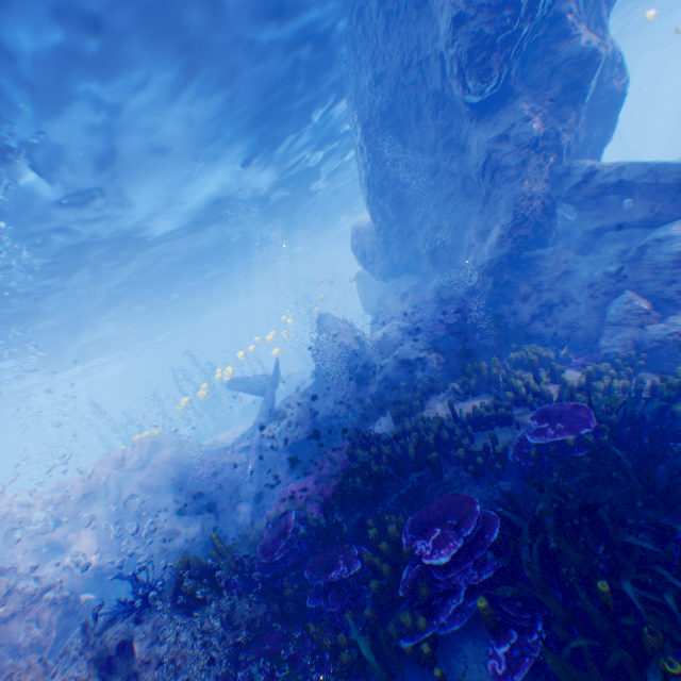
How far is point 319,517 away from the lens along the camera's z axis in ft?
26.1

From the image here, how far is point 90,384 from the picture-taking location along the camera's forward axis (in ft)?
180

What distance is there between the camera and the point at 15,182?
9.68 m

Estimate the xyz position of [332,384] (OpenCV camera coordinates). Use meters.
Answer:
(-0.37, 2.04, 15.77)

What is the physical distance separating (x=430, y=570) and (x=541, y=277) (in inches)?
369

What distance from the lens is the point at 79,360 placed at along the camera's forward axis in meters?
34.4

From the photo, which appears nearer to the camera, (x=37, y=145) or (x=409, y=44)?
(x=37, y=145)

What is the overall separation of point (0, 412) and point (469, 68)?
174 ft

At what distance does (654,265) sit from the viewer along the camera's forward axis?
8180 mm

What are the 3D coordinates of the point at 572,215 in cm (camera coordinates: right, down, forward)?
(918, -494, 1345)

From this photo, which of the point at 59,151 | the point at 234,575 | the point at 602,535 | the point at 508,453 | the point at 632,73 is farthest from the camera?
the point at 632,73

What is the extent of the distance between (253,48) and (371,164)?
5.46 m

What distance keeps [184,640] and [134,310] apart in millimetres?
29168

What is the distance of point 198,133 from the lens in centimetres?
1181

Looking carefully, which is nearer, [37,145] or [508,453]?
[508,453]

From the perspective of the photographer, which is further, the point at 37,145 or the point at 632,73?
the point at 632,73

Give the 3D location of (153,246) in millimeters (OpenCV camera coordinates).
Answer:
(-10129, -5108, 18469)

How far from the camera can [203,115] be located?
11.1m

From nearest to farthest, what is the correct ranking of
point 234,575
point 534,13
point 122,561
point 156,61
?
point 234,575, point 534,13, point 156,61, point 122,561

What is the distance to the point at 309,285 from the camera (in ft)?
160

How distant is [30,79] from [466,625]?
41.1 feet

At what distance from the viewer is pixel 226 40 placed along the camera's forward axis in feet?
29.4

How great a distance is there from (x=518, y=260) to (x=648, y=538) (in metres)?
9.00
